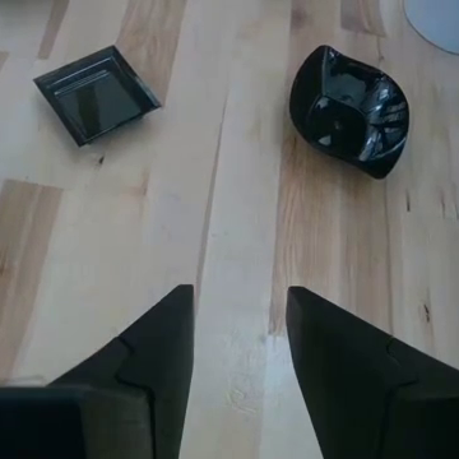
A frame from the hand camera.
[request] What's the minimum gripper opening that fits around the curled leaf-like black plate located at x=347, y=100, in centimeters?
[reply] 8.4
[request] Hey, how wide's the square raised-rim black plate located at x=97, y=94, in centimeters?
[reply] 6.1
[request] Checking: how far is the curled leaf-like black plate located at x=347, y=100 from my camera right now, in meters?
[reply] 0.295
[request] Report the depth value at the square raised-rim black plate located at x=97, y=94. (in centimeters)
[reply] 28.4
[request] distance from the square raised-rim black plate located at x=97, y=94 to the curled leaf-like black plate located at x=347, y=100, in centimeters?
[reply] 17.6
